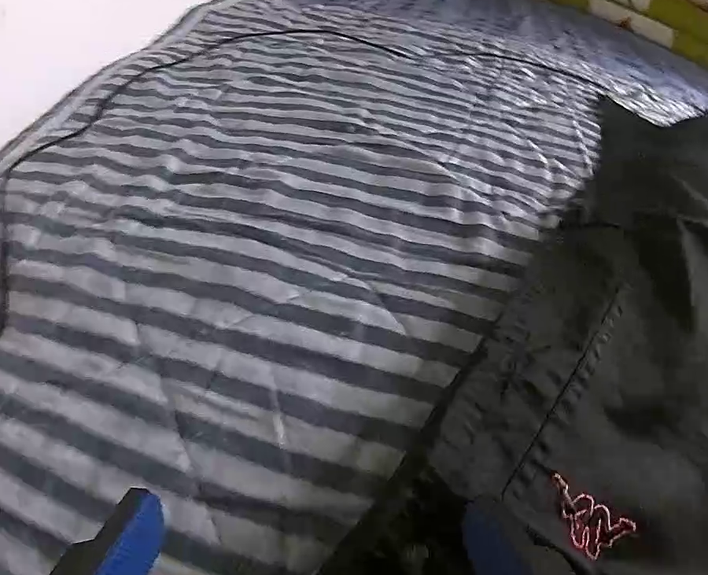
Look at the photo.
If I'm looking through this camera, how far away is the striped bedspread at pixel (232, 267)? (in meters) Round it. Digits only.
0.24
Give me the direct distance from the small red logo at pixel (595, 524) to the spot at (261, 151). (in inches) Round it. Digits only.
11
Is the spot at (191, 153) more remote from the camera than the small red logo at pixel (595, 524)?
yes
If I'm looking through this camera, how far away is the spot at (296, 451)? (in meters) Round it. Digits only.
0.17
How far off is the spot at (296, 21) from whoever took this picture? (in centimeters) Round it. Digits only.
54
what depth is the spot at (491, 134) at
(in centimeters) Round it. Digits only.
36
